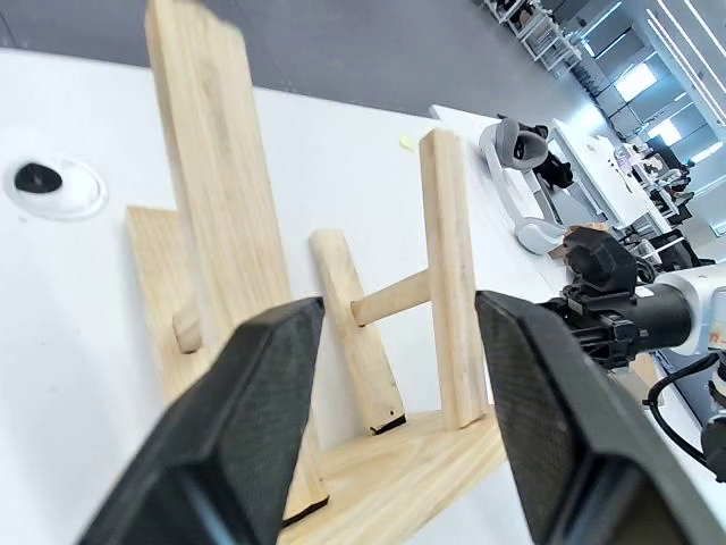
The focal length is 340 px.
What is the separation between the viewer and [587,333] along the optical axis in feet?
0.90

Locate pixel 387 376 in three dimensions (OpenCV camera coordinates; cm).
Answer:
(0.3, 8.3, 33.2)

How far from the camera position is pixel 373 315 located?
0.32 m

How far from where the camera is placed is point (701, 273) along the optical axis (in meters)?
0.30

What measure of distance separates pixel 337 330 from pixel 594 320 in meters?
0.23

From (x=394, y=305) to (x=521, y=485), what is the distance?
9.01 inches

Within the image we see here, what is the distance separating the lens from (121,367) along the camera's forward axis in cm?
24.2

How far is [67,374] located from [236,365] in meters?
0.24

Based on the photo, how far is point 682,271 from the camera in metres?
0.31

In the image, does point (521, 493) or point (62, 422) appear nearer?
point (521, 493)

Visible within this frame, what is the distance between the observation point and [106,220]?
0.900 feet

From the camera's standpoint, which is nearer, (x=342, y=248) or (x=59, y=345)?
(x=59, y=345)

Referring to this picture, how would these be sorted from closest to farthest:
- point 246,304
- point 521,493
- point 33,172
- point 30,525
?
point 521,493, point 246,304, point 30,525, point 33,172

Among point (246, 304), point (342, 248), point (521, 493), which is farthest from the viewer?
point (342, 248)

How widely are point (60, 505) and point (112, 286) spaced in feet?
0.47

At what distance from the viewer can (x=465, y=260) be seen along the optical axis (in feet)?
0.69

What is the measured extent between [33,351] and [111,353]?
40 mm

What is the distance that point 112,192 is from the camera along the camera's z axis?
286mm

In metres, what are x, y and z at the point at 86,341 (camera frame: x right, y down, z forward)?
(-0.204, 0.035, 0.236)

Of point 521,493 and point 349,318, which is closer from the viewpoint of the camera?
point 521,493

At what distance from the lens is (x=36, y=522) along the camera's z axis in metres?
0.19

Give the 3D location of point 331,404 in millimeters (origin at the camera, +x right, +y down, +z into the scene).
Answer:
(-48, 105, 313)
